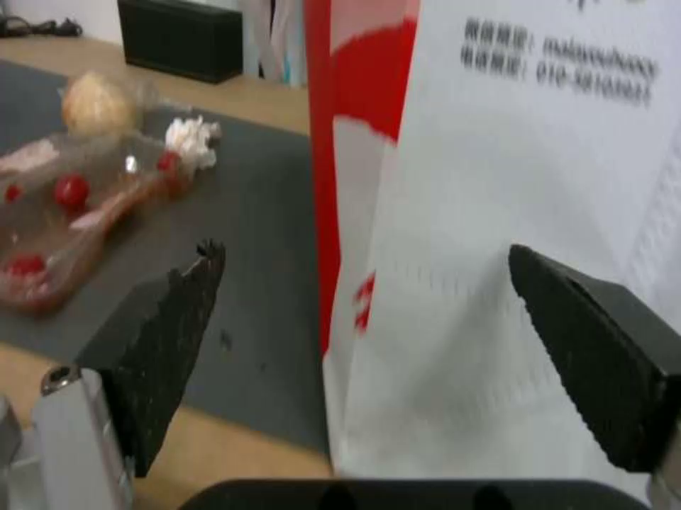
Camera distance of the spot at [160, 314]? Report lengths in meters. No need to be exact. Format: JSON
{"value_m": 0.09}

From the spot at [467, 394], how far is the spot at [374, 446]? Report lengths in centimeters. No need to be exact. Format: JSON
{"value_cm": 5}

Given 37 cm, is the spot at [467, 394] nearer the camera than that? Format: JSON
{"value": true}

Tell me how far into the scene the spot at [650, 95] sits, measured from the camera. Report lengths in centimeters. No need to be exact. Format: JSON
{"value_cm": 10}

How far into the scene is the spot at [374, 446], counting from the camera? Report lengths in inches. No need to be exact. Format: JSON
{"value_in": 7}

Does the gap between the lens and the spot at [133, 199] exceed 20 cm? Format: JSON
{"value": true}

